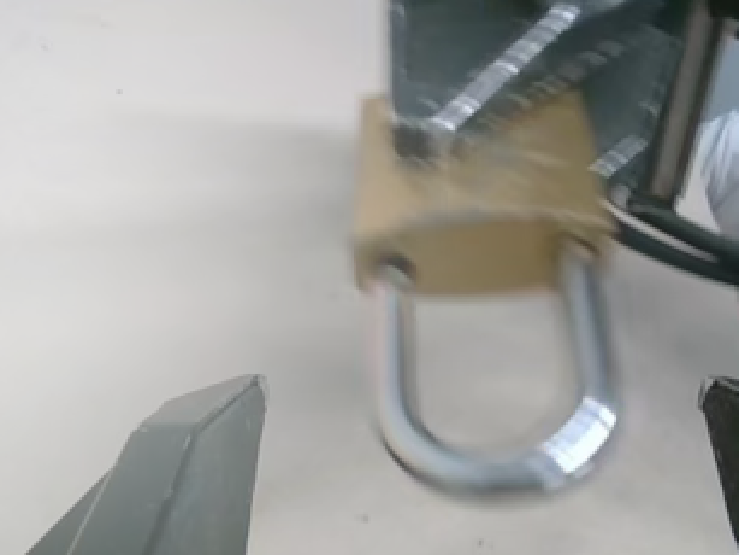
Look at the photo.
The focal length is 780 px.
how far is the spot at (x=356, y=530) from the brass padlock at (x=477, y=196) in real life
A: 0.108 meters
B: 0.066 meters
A
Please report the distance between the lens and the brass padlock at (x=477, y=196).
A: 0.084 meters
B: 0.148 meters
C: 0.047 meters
A
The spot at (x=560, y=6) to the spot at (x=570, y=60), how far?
0.006 meters
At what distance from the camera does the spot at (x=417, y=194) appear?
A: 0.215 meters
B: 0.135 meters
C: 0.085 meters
C
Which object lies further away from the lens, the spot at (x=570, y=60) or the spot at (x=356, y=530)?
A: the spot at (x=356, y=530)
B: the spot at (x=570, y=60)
A
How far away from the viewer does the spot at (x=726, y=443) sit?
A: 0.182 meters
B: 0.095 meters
B
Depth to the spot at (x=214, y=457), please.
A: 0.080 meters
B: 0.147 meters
A
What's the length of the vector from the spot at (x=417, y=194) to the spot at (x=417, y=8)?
0.020 meters
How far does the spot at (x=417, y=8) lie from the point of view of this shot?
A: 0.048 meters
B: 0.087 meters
B
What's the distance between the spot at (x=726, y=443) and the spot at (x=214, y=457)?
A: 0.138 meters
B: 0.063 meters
B
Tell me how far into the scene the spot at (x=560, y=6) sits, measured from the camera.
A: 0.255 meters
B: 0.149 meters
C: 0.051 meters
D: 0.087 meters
D
